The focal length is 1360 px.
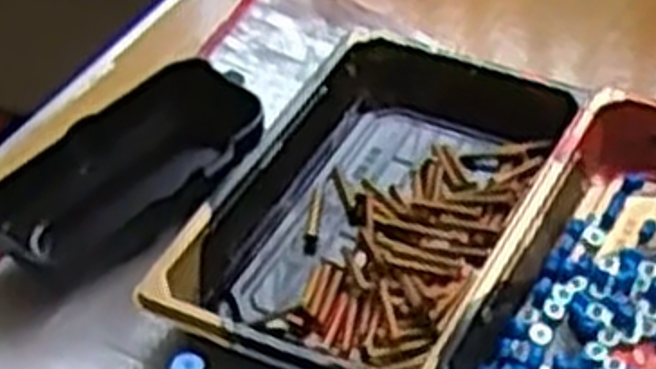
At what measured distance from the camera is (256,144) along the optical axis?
0.520 meters

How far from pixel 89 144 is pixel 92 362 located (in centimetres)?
9.4

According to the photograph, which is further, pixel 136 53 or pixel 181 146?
pixel 136 53

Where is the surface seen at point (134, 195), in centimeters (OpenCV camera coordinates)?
(-7.2, 0.4, 52.0)

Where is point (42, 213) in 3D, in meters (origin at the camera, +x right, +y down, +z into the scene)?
(-0.105, 0.011, 0.515)

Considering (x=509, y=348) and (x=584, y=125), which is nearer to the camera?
(x=509, y=348)

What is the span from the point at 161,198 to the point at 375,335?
10.3cm

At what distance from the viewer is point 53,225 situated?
20.23 inches

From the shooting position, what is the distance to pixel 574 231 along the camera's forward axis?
49.3 cm

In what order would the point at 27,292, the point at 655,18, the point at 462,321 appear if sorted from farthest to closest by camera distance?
the point at 655,18, the point at 27,292, the point at 462,321

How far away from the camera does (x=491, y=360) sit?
0.449 meters

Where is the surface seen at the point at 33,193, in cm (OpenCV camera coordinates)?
(-10.9, 0.3, 51.7)

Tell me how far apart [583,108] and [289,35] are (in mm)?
152

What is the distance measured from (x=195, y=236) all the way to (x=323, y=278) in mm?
48

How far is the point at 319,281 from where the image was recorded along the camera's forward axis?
49.0 centimetres

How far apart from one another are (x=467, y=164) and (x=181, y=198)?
0.109m

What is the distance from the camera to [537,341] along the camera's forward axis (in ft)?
1.499

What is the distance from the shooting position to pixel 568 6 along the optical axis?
601 millimetres

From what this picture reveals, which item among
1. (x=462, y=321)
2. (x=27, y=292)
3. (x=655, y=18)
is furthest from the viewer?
(x=655, y=18)

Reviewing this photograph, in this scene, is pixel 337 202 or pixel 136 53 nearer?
pixel 337 202

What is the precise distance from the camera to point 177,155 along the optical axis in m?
0.527

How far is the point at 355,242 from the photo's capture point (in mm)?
501
